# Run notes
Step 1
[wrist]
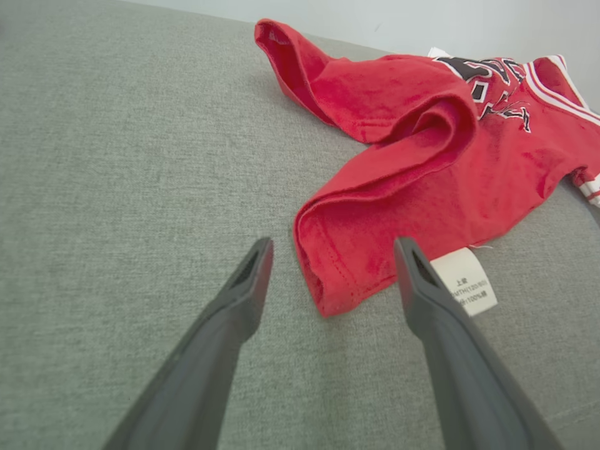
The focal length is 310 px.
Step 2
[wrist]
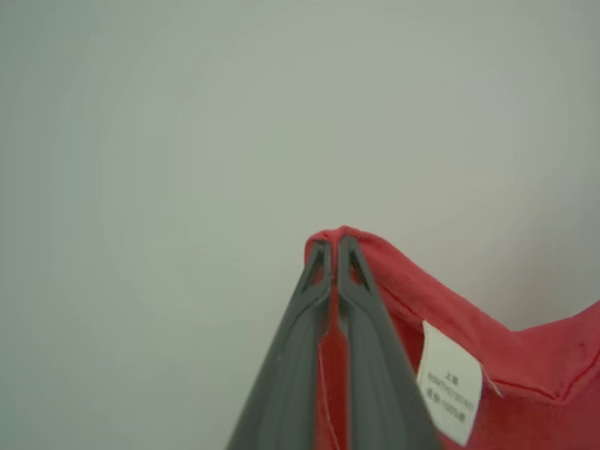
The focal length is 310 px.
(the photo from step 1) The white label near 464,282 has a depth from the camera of 14.8 cm.
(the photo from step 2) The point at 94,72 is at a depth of 27.6 cm.
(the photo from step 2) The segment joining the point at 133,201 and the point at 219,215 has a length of 6.4 cm.
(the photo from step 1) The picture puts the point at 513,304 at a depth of 14.6 cm.
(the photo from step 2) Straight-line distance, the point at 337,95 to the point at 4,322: 31.8 cm.
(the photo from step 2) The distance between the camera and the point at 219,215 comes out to 25.5 cm.
